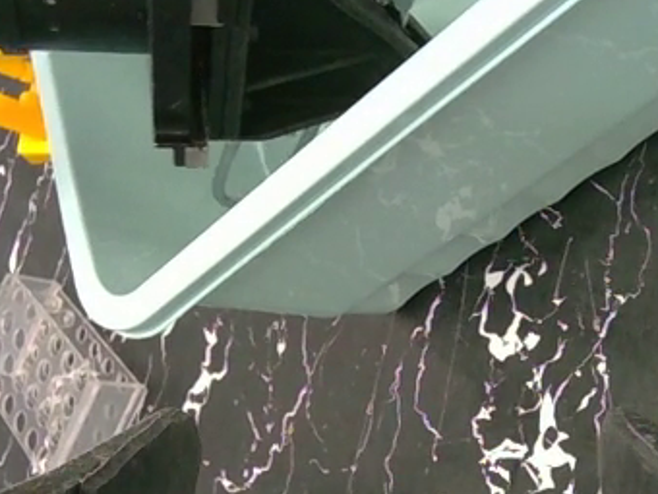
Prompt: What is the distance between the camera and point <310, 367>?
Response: About 428 mm from the camera.

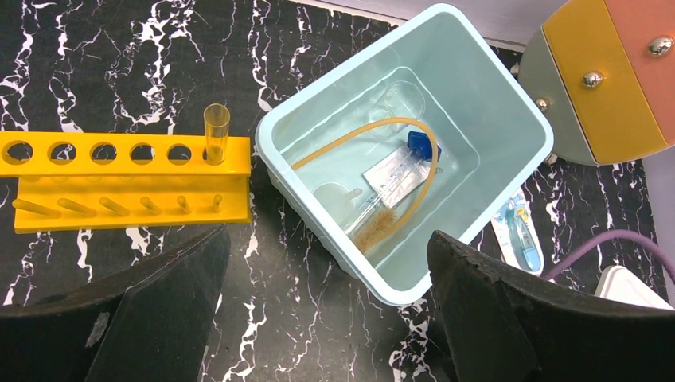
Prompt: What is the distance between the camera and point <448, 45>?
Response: About 418 mm from the camera.

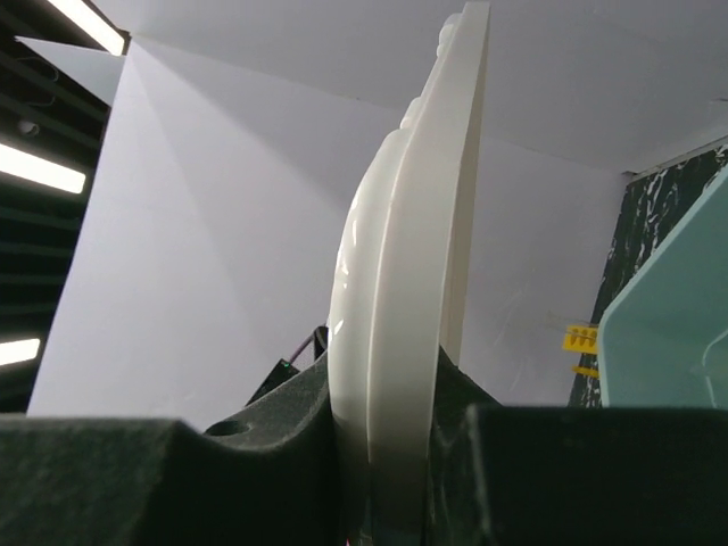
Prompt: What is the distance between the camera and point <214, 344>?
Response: About 934 mm from the camera.

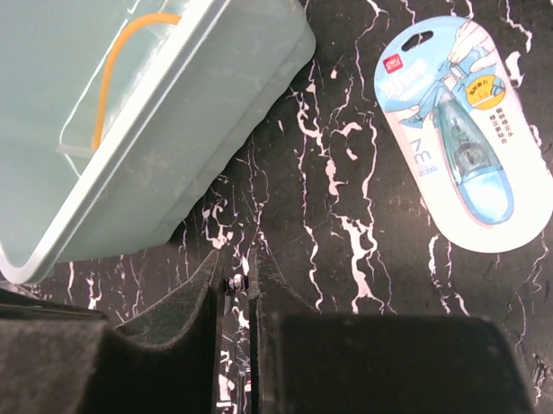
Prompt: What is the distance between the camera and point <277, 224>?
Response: About 331 mm from the camera.

